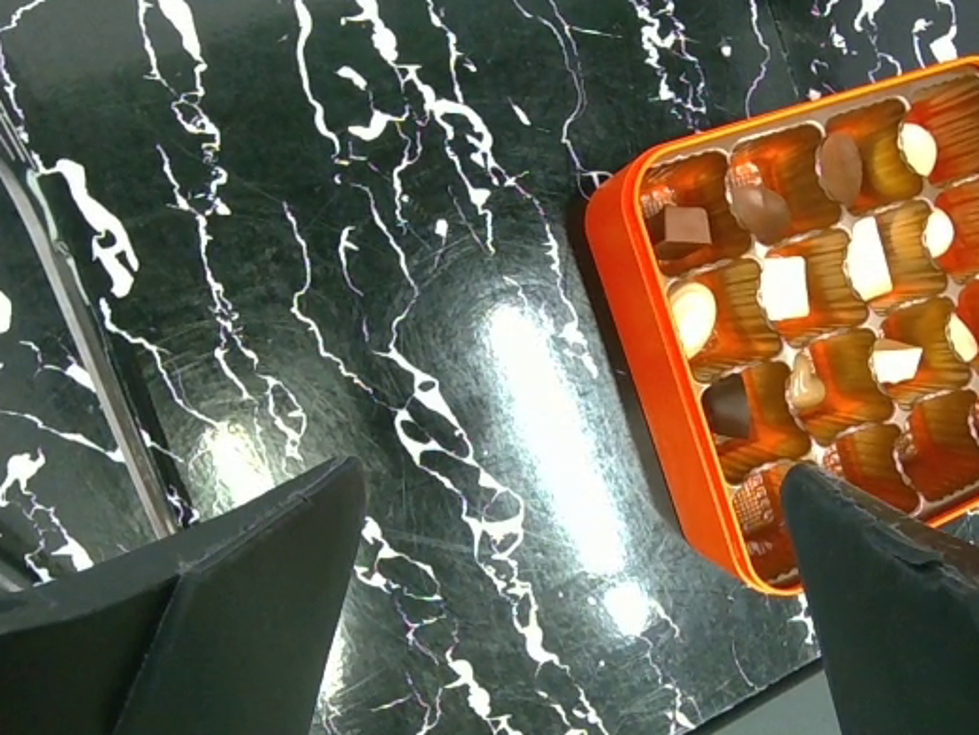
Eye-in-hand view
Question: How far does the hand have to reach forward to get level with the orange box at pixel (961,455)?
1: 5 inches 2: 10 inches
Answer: 1

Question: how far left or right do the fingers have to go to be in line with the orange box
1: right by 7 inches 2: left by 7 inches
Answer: 1

